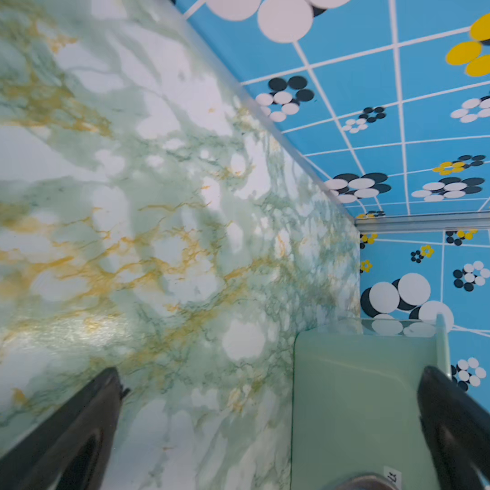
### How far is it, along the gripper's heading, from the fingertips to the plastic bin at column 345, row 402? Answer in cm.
17.6 cm.

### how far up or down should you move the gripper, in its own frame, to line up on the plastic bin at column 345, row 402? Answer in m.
0.288 m down.

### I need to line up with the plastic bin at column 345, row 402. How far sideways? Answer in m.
0.100 m right.

